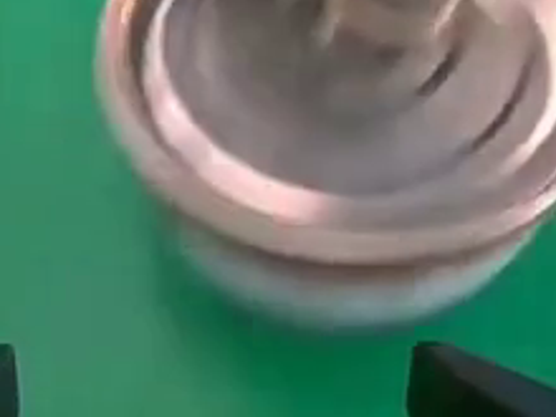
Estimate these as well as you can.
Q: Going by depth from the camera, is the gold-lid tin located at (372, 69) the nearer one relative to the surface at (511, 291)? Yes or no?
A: Yes.
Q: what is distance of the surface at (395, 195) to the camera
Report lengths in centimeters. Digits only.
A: 12.2
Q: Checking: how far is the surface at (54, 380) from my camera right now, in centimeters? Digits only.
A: 15.5
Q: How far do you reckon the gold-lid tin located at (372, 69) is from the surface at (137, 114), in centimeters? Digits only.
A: 3.7
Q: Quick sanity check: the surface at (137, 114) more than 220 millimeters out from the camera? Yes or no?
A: No.
